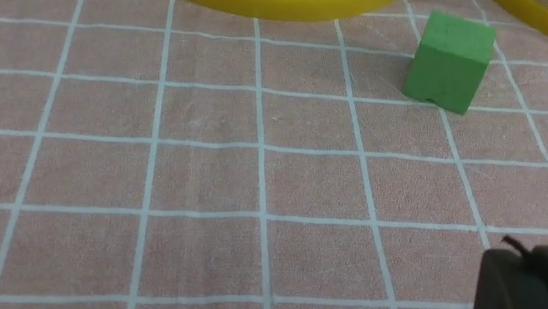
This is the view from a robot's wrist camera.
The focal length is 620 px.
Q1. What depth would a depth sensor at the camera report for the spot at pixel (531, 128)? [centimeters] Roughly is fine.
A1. 33 centimeters

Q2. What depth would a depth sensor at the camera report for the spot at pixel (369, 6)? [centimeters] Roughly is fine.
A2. 37 centimeters

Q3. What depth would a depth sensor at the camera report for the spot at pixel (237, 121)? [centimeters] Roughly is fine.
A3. 30 centimeters

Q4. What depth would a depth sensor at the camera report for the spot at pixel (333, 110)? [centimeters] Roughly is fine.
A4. 31 centimeters

